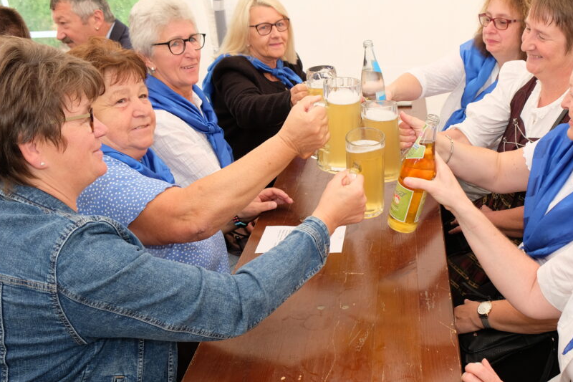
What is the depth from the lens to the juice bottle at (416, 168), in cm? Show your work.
Edges: (431, 116), (399, 232)
True size across the view ≈ 26.5 cm
Apparent size = √((431 - 399)² + (232 - 116)²) = 120 px
Focal length ≈ 640 px
Distance from the camera = focal length · true size / apparent size = 640 · 26.5 / 120 = 141.3 cm
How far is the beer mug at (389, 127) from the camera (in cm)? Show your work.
Edges: (380, 101), (386, 182)
True size across the view ≈ 18.3 cm
Apparent size = √((386 - 380)² + (182 - 101)²) = 81 px
Distance from the camera = focal length · true size / apparent size = 640 · 18.3 / 81 = 144.6 cm
